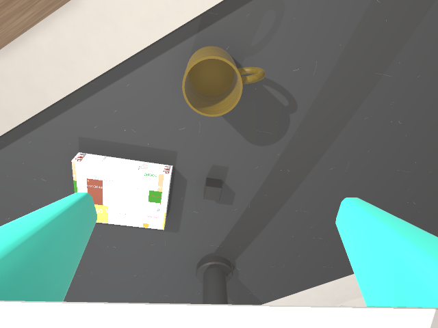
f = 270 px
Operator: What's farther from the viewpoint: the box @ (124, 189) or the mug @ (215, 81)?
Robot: the box
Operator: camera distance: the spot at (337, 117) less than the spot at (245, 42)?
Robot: no
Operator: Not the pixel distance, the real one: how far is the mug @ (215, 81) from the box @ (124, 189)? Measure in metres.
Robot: approximately 0.254 m
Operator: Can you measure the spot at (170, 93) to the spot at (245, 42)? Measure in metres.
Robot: approximately 0.140 m
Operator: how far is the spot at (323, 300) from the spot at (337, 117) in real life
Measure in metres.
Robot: approximately 1.920 m
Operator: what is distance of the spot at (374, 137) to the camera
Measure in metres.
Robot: approximately 0.495 m
